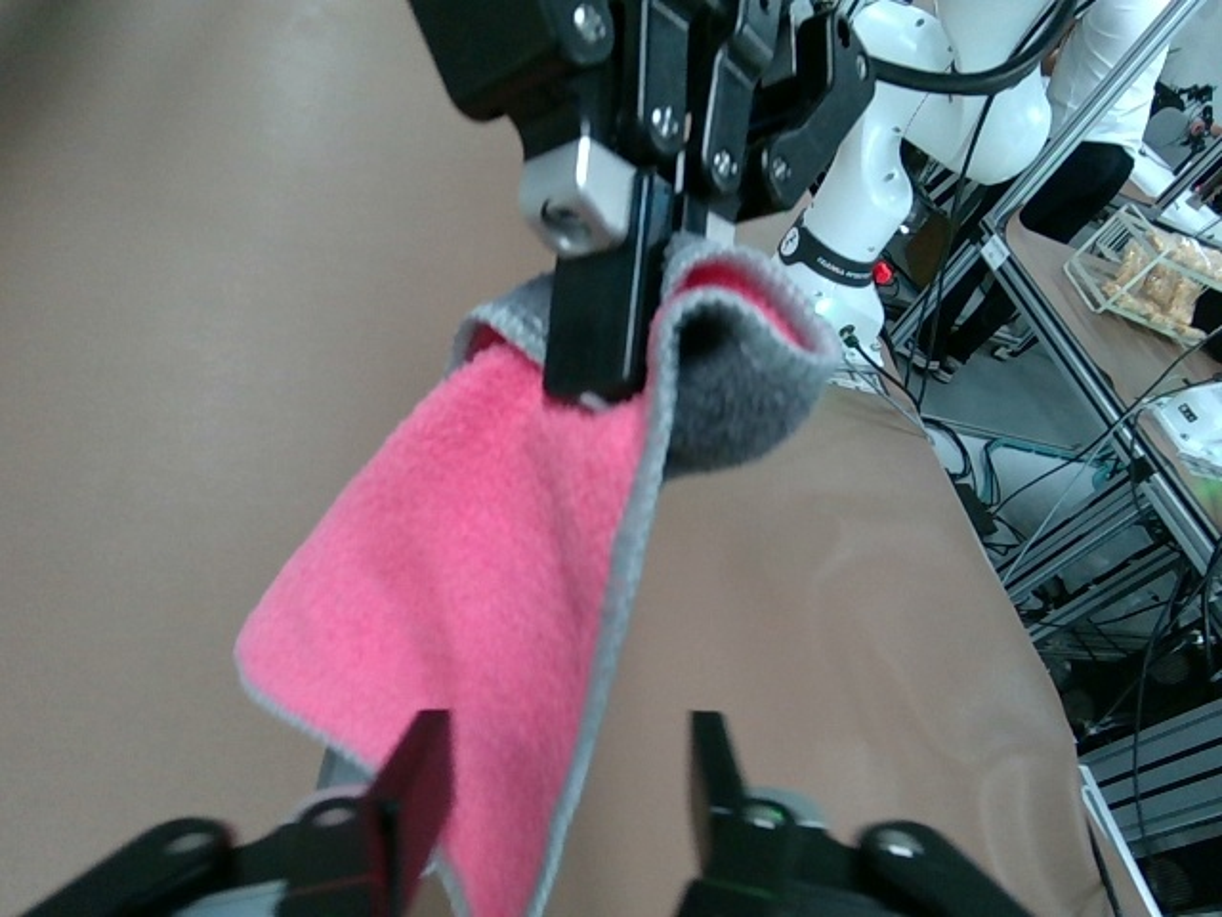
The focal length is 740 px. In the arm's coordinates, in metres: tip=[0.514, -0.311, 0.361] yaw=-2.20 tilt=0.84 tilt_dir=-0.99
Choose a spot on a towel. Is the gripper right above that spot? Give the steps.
Towel: at (480, 554)
Spot straight below the gripper: (570, 746)
Gap right in the picture ≈ -0.026 m
Gap up in the picture ≈ 0.043 m
Picture right, in the arm's axes = (cos(yaw), sin(yaw)) = (cos(-2.20), sin(-2.20)) = (-0.589, -0.808)
Picture up, in the arm's axes = (-sin(yaw), cos(yaw)) = (0.808, -0.589)
Move = gap right · picture right + gap up · picture up = -0.026 · (-0.589, -0.808) + 0.043 · (0.808, -0.589) = (0.050, -0.004) m
Goal = tip + move = (0.514, -0.311) + (0.050, -0.004) = (0.564, -0.315) m
Distance to move = √(0.050² + (-0.004)²) = 0.050 m
Lined up (within 0.02 m)? 0.050 ≥ 0.02, so no
